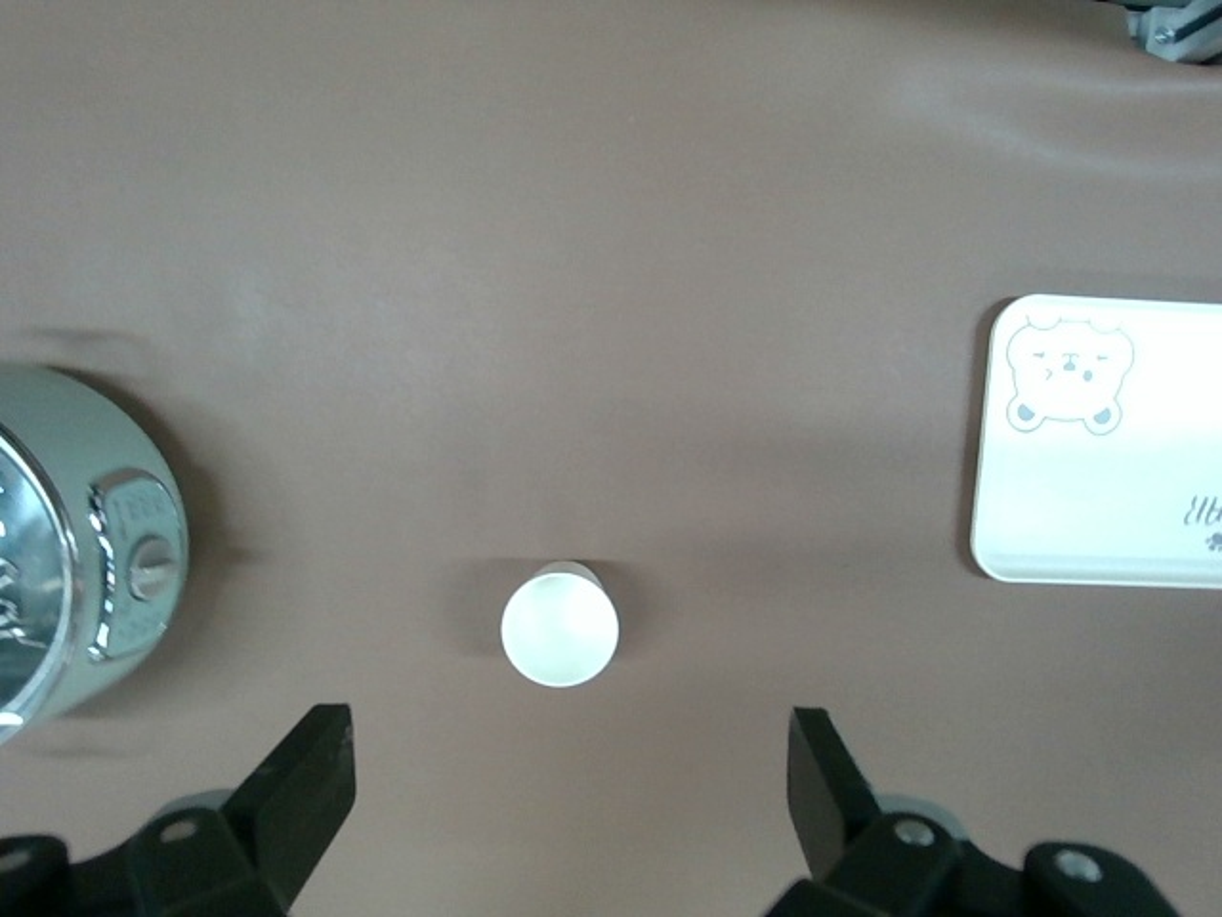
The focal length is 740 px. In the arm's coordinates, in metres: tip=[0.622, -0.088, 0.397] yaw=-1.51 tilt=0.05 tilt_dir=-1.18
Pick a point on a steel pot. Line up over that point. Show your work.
Steel pot: pixel (77, 554)
Spot straight below the gripper: (579, 511)
Offset right in the picture ≈ -0.290 m
Offset up in the picture ≈ -0.001 m
Picture right, in the arm's axes = (cos(yaw), sin(yaw)) = (cos(-1.51), sin(-1.51)) = (0.061, -0.998)
Picture up, in the arm's axes = (-sin(yaw), cos(yaw)) = (0.998, 0.061)
Move = offset right · picture right + offset up · picture up = -0.290 · (0.061, -0.998) + (-0.001) · (0.998, 0.061) = (-0.019, 0.289) m
Target = tip + move = (0.622, -0.088) + (-0.019, 0.289) = (0.603, 0.201) m
Distance to move = √((-0.019)² + 0.289²) = 0.290 m
Already lined up (within 0.02 m)? 0.290 ≥ 0.02, so no
